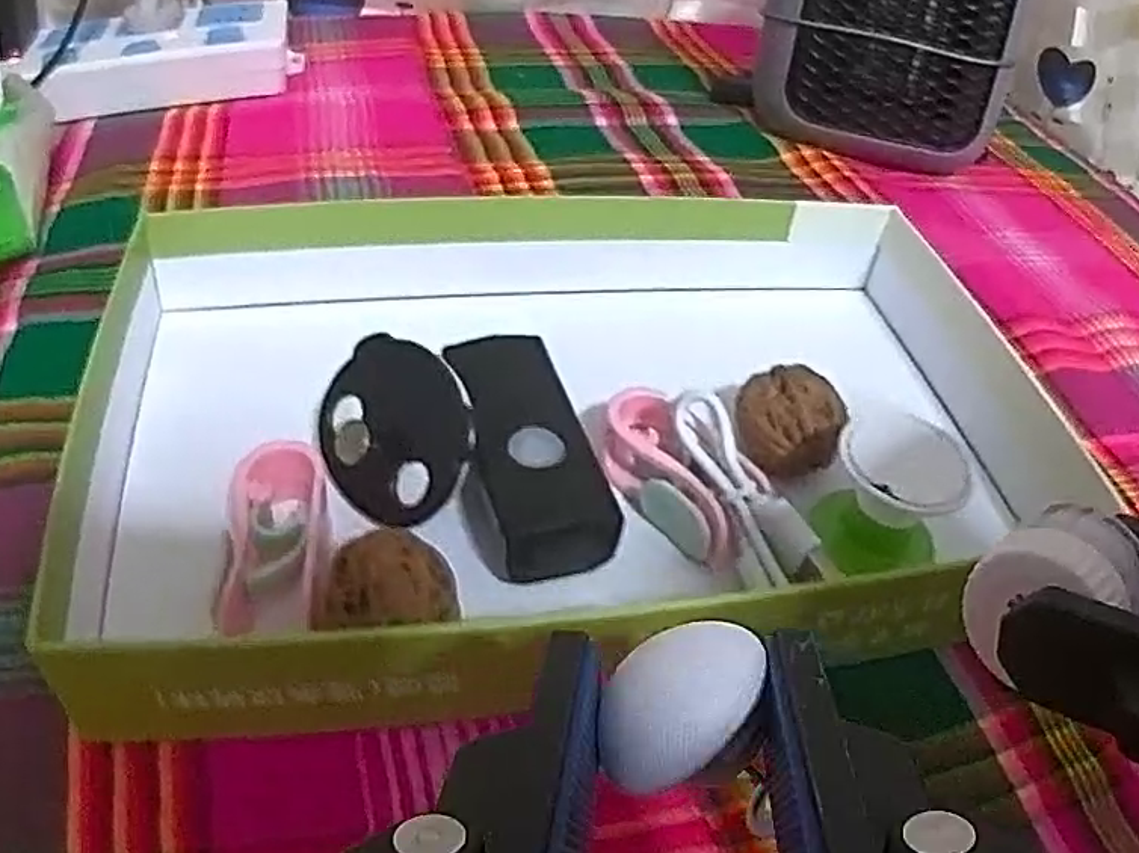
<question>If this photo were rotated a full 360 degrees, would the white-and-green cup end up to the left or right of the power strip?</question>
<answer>right</answer>
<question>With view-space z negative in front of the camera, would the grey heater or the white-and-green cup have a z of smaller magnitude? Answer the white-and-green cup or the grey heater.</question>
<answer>the white-and-green cup</answer>
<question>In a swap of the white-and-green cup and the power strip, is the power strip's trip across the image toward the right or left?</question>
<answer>right</answer>
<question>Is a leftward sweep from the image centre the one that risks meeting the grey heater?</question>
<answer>no</answer>
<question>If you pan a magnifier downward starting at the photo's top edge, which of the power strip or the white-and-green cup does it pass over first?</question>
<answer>the power strip</answer>
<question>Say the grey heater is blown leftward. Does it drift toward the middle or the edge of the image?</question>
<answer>the middle</answer>
